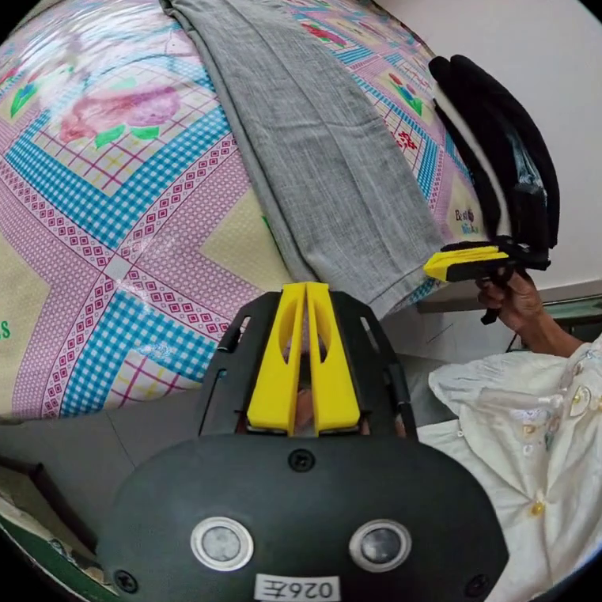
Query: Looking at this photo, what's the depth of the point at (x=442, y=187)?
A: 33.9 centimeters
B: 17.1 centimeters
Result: A
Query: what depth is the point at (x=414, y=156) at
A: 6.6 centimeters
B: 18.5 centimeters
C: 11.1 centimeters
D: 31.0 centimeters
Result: D
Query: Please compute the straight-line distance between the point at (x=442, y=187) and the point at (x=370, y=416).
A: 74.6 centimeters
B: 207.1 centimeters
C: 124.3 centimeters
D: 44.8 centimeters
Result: D
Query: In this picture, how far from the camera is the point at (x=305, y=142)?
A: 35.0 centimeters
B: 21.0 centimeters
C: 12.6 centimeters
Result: B
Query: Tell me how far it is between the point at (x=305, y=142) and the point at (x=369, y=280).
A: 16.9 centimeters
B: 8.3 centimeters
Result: A
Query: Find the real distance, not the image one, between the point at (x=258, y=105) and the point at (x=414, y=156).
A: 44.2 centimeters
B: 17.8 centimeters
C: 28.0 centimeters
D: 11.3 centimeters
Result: C
